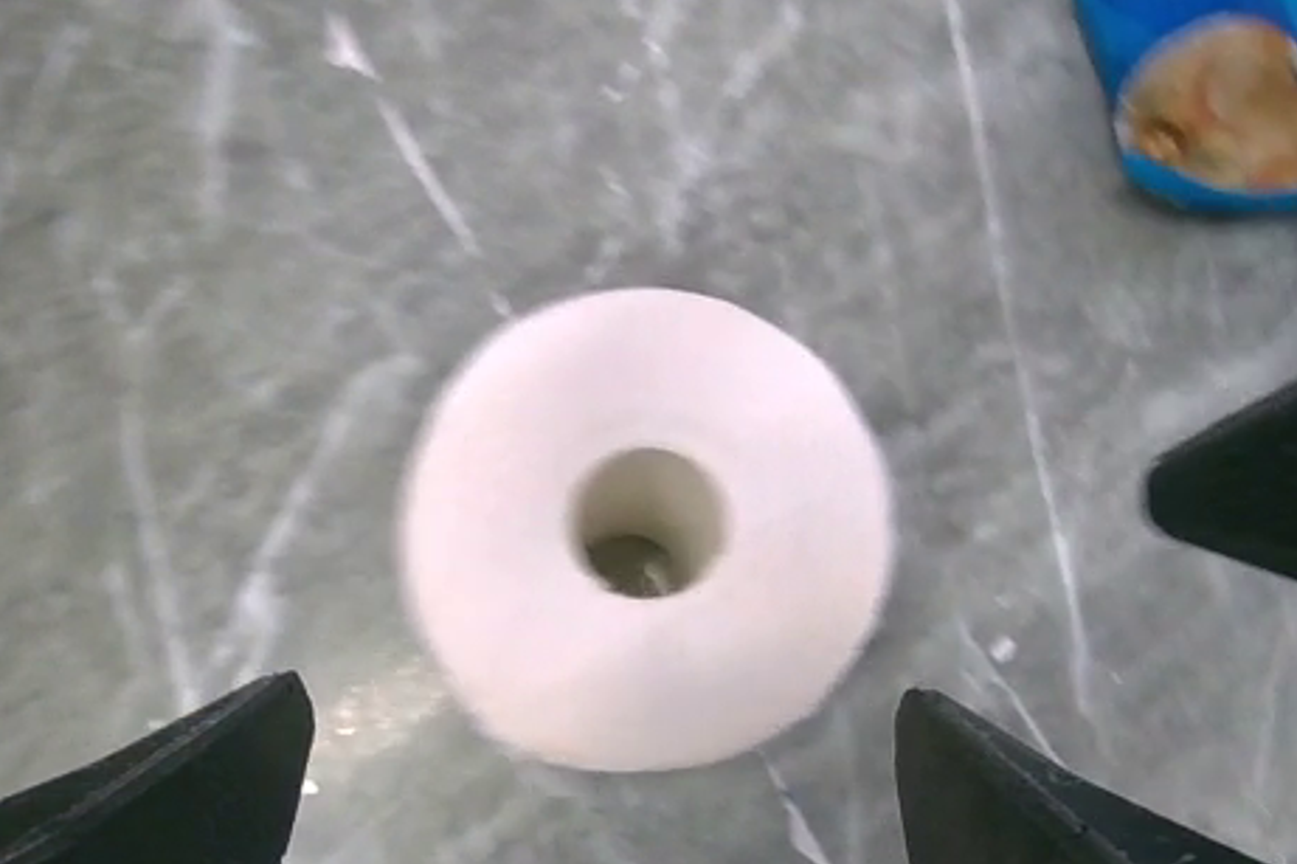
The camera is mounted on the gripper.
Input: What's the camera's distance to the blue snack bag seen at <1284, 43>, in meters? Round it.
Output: Roughly 0.36 m from the viewpoint.
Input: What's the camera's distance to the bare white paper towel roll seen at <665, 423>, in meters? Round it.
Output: Roughly 0.25 m from the viewpoint.
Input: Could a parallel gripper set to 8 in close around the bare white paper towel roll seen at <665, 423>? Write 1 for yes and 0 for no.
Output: 1
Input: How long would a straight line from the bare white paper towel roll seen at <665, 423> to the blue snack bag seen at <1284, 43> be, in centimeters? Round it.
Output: approx 27 cm
